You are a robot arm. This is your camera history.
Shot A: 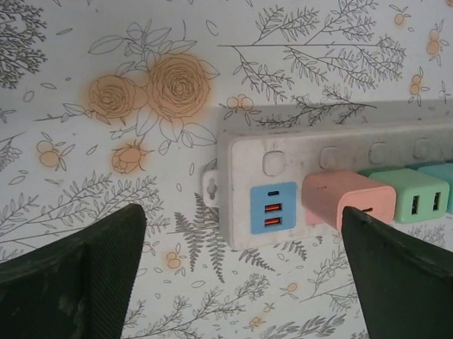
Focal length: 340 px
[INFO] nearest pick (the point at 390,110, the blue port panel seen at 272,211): the blue port panel seen at 272,211
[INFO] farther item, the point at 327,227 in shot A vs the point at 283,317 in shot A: the point at 283,317 in shot A
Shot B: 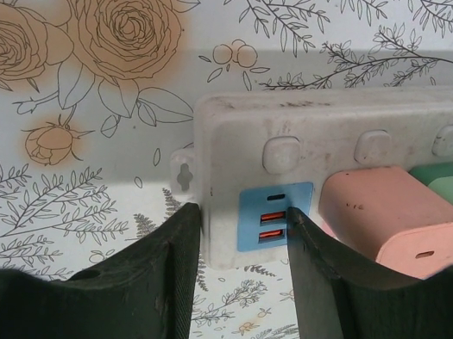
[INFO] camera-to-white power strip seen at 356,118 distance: 133mm
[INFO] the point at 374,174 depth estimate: 143mm
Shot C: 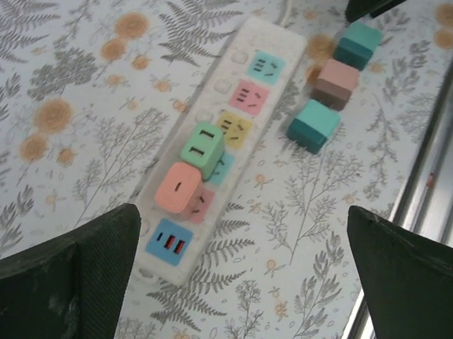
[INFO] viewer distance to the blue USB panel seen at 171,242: 312mm
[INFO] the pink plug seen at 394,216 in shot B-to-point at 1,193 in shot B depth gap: 28mm
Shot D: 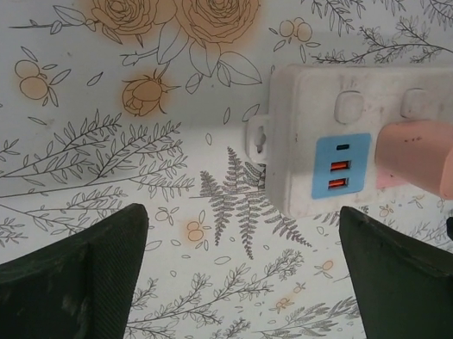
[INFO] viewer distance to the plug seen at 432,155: 144mm
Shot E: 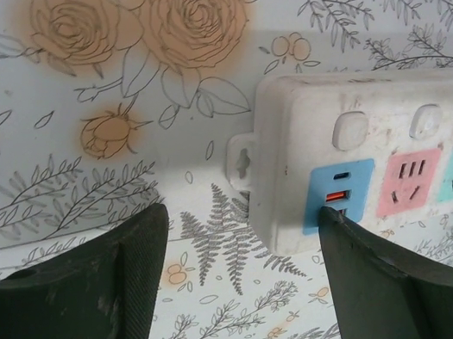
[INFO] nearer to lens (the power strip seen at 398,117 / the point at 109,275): the point at 109,275
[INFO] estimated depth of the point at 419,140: 150mm
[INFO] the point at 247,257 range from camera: 187mm
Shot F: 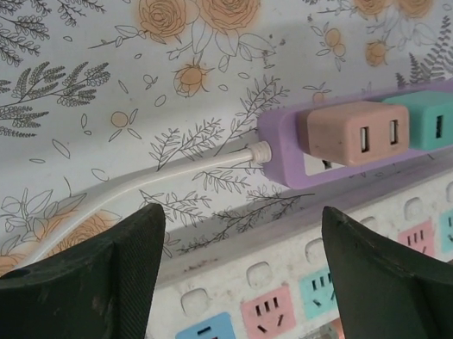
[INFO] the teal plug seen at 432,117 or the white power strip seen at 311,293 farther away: the white power strip
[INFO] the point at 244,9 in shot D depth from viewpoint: 161mm
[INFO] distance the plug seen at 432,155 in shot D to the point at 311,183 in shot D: 56mm
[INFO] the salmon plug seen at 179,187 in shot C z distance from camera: 285mm
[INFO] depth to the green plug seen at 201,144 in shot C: 292mm
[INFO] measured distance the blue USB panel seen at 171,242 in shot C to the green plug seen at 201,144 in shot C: 96mm
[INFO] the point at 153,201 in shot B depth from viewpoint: 166mm
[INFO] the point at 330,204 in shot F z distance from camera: 240mm
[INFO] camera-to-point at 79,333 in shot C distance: 98mm
